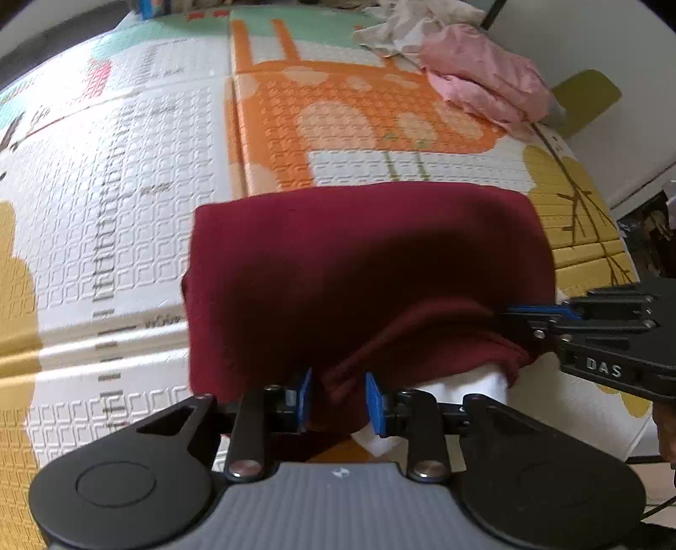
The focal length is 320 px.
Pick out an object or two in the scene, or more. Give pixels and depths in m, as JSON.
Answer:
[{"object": "maroon garment", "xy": [359, 262], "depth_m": 0.134}]

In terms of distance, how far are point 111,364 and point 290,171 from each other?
192mm

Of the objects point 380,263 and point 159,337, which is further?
point 159,337

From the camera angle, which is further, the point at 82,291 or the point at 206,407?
the point at 82,291

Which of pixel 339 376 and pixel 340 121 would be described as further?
pixel 340 121

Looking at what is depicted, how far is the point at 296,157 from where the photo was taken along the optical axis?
0.24 metres

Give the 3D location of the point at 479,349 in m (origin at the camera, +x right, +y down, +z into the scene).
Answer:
(0.074, 0.026, 0.154)

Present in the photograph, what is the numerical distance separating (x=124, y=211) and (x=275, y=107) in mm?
171

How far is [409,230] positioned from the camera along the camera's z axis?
0.14m

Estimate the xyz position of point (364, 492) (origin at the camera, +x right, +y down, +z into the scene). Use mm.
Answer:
(5, 37, 53)

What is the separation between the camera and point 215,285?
12.1cm

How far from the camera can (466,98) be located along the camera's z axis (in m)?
0.33

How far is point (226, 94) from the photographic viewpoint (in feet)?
0.84

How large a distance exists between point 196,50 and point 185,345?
399mm

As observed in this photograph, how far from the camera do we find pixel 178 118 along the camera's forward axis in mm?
233

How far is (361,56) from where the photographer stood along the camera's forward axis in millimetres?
362

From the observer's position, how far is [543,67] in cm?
94.0

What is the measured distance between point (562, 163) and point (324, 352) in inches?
19.56
